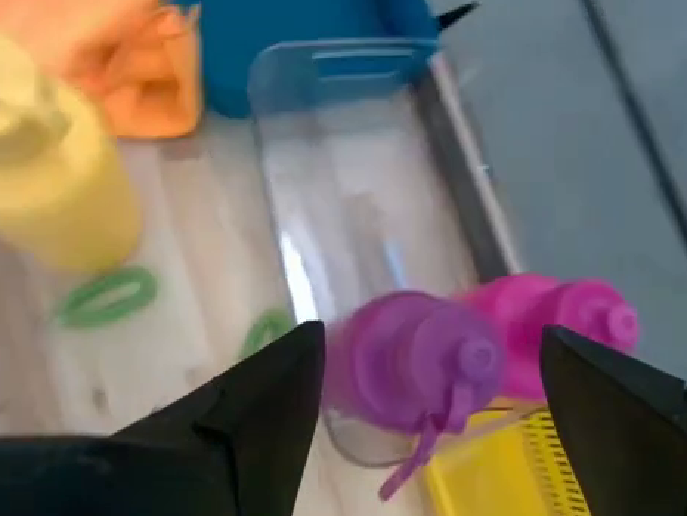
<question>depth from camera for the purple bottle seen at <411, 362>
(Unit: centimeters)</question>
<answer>19.2 centimeters</answer>
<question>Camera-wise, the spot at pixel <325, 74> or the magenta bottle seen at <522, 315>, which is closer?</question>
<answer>The magenta bottle seen at <522, 315></answer>
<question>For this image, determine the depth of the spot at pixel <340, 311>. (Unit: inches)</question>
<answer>14.9 inches</answer>
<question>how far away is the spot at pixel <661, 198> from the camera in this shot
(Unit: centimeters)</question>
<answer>165.3 centimeters</answer>
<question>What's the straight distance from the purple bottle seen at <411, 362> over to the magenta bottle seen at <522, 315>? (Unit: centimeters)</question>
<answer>9.2 centimeters</answer>
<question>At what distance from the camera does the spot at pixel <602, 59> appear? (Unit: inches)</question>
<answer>68.1 inches</answer>
